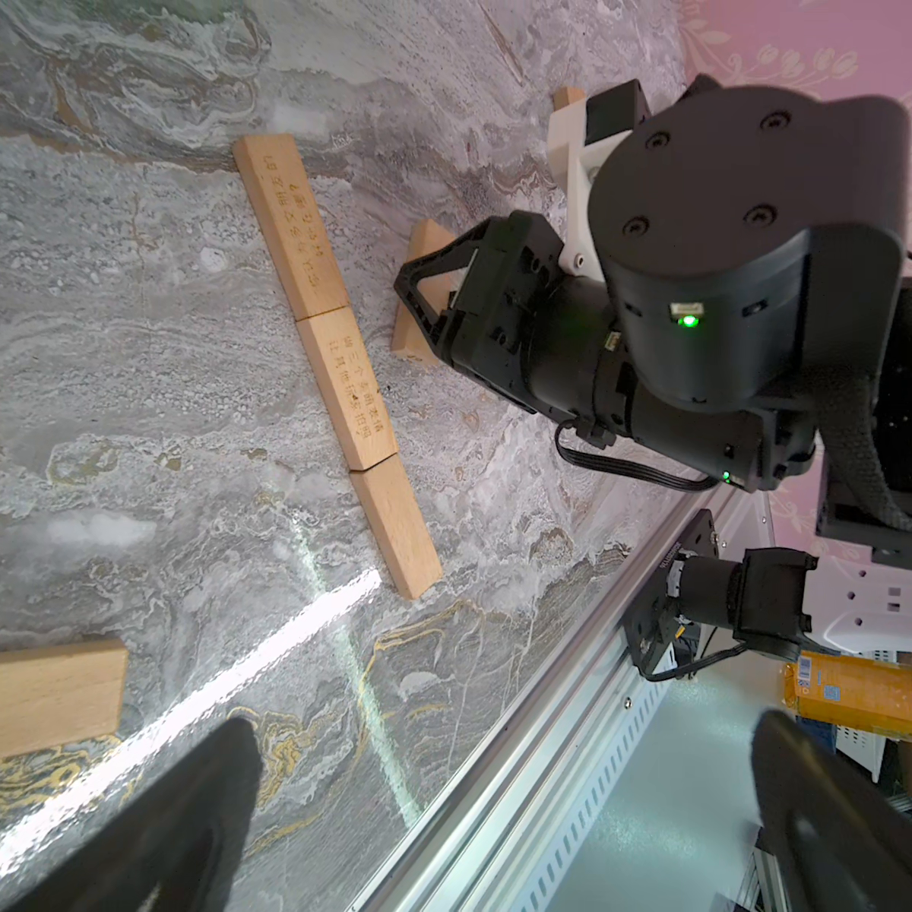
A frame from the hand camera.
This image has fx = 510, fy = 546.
> Is moving up or moving down in the wrist cam view what aims the gripper at the slanted wood block seen at (332, 340)?
[1] up
[2] down
1
> how much do we shift the wrist sideways to center the fingers on the slanted wood block seen at (332, 340)
[1] left by 85 mm
[2] right by 85 mm
1
> how far ahead along the gripper direction is the slanted wood block seen at (332, 340)
[1] 84 mm
[2] 184 mm
2
